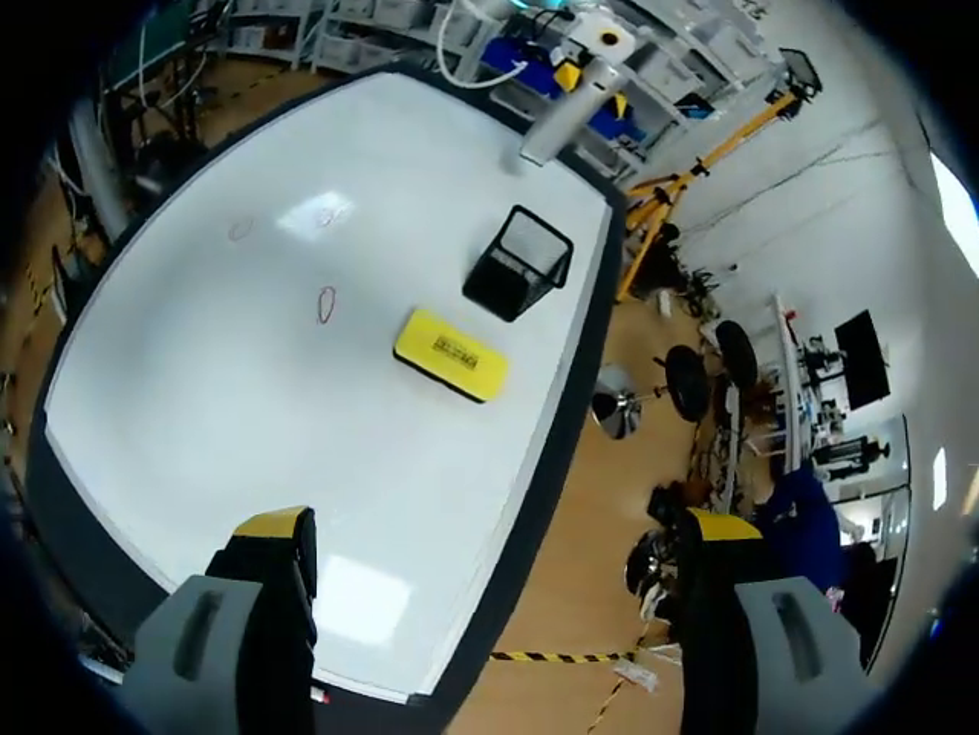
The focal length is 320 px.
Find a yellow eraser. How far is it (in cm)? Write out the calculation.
Location: (430, 343)
Edge pixels: (404, 329), (503, 385)
Size in pixels = sqrt((503 - 404)**2 + (385 - 329)**2) = 114 px
Real size ~ 11.0 cm
Distance = focal length * real size / size in pixels = 320 * 11.0 / 114 = 30.9 cm
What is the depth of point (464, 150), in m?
0.438
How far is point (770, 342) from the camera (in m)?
2.413
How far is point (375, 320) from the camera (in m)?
0.304
